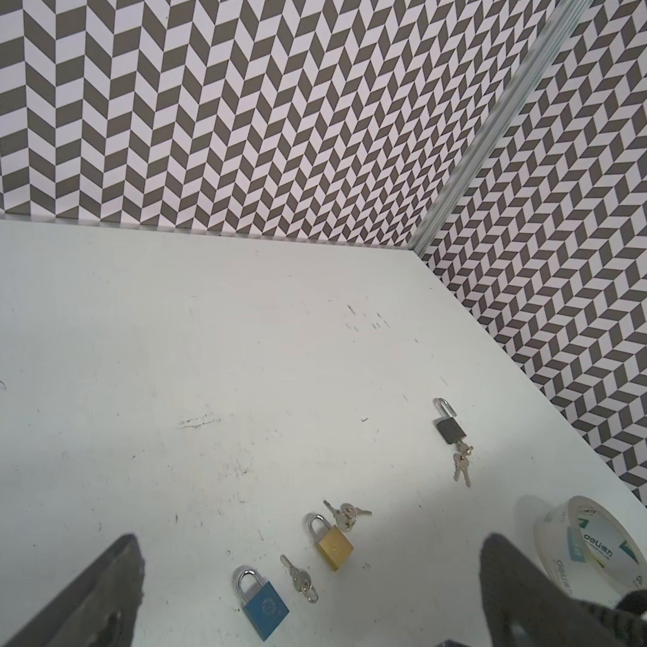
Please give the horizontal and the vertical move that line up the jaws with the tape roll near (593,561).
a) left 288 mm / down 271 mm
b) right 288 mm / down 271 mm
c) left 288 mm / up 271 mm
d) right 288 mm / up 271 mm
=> b
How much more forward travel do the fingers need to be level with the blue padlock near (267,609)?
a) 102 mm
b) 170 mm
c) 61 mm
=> a
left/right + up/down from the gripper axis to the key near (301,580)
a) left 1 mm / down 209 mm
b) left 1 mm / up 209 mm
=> a
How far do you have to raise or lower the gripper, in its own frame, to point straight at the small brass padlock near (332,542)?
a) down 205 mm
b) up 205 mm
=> a
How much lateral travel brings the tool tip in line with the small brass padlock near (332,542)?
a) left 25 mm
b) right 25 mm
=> b
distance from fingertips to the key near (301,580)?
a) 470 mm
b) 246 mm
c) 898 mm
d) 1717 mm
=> b
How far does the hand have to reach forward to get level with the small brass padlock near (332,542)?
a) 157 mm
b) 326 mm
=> a
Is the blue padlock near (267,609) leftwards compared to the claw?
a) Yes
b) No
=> a
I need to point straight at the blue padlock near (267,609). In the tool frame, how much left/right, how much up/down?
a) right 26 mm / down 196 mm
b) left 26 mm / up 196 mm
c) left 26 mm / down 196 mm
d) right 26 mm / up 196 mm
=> c
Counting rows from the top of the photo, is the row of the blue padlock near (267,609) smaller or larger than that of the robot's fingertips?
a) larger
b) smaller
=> a
